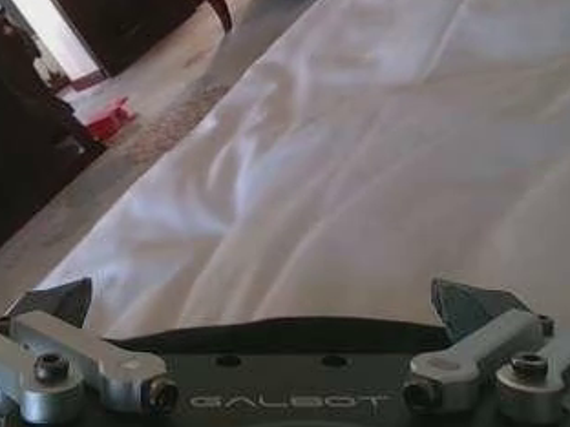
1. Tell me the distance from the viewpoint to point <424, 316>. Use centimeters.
about 28.1 centimeters
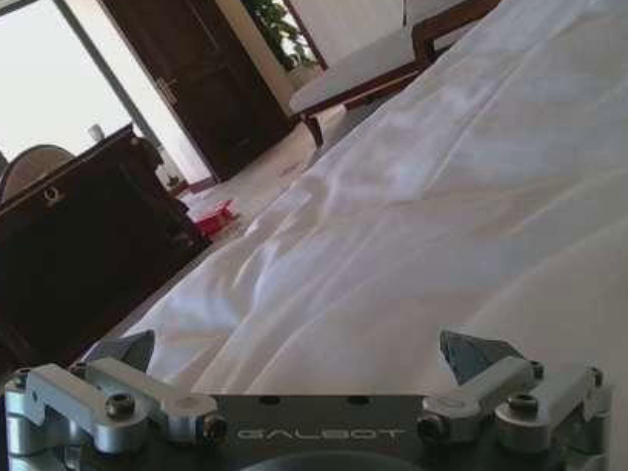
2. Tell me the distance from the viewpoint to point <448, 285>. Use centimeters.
about 29.4 centimeters
